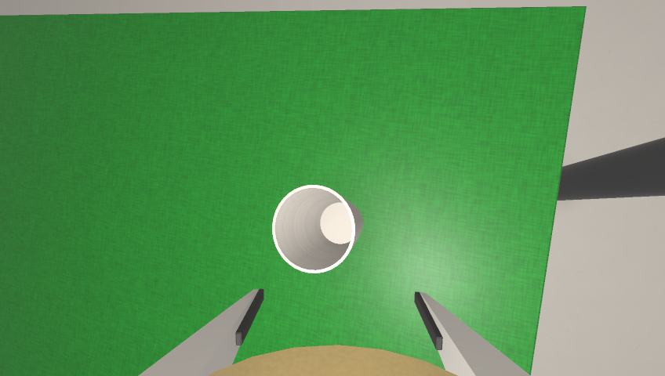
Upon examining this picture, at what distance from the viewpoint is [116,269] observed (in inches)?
19.35

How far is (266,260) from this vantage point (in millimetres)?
420

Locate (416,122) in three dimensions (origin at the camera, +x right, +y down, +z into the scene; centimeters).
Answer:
(10.3, -8.0, 37.5)

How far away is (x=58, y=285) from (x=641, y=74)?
1.413 metres

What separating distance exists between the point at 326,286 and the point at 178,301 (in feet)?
0.766

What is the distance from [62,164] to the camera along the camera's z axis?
1.771ft

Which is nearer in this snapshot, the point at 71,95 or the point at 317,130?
the point at 317,130

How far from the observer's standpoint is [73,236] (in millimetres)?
522

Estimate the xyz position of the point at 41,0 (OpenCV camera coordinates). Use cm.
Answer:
(-144.1, -92.9, 151.6)

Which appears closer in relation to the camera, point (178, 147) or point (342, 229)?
point (342, 229)

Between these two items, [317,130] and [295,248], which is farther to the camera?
[317,130]

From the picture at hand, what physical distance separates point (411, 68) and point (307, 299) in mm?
323

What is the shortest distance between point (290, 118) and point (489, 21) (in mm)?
269

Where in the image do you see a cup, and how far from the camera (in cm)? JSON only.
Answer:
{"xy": [315, 228], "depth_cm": 38.3}

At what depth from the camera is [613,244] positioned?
817 millimetres

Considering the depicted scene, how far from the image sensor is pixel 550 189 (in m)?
0.331

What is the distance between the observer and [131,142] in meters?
0.499

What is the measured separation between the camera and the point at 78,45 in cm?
54.6
